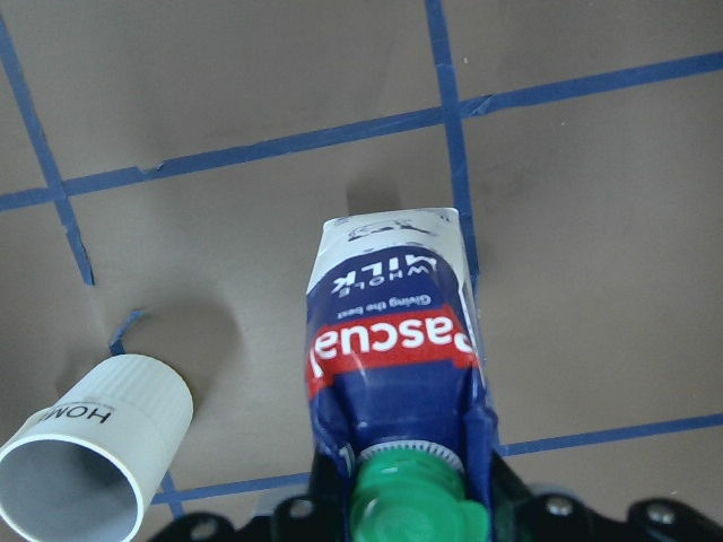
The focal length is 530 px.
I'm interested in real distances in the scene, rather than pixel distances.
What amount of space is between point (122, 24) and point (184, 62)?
3.9cm

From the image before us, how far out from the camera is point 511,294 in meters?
0.339

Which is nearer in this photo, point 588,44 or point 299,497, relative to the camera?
point 299,497

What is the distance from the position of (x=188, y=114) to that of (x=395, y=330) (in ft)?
0.746

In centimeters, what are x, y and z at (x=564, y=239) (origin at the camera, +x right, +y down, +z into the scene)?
(12.4, -1.9, 32.6)

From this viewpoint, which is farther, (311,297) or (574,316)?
(574,316)

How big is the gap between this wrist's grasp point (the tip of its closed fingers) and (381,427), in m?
0.033

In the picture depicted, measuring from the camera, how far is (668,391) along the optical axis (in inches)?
14.15

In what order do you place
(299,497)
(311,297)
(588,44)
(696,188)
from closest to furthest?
(299,497)
(311,297)
(588,44)
(696,188)

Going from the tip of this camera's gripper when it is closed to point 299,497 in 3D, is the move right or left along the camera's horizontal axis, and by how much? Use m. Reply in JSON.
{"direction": "left", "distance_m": 0.026}

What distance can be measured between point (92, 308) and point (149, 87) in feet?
0.496

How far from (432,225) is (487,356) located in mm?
154

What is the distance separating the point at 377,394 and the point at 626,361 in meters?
0.280

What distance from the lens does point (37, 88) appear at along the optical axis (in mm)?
304

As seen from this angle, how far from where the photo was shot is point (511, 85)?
298 mm

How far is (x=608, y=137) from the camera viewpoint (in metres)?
0.306

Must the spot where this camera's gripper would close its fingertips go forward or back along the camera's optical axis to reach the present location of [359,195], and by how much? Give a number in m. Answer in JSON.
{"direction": "forward", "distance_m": 0.161}

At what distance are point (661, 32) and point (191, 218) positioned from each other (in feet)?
0.955

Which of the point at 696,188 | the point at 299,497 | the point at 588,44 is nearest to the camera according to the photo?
the point at 299,497

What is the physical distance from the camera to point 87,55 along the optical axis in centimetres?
29.8

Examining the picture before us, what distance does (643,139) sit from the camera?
1.002 ft

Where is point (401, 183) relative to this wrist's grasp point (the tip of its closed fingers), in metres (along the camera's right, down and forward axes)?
(0.011, -0.111, 0.157)

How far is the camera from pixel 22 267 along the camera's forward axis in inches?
13.44

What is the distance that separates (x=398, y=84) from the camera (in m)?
0.299

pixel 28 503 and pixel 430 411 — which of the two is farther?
pixel 28 503

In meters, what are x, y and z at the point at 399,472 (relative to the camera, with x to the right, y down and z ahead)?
(0.008, 0.048, 0.126)

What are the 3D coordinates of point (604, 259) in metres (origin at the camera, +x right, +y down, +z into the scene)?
(0.151, -0.008, 0.329)
